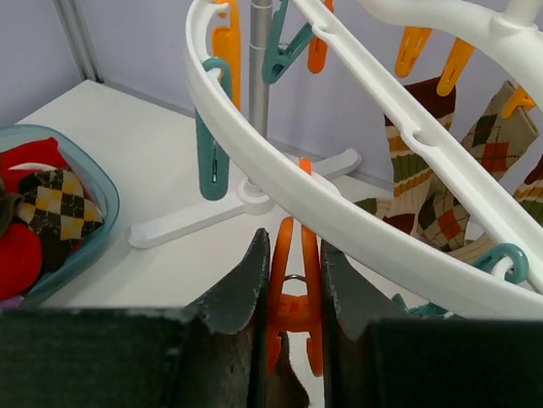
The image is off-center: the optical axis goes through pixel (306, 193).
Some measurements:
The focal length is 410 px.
Compute the offset of the red sock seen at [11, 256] from the fingertips (where they meet when closed) in the camera frame, x right, y down, z forward, in cm.

[-28.3, 4.3, 23.9]

Estimate the position of the orange clip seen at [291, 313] with respect to the gripper's fingertips: three numbers x, y, z in cm, camera axes x right, y down, z forward.

[-0.1, 1.6, -3.6]

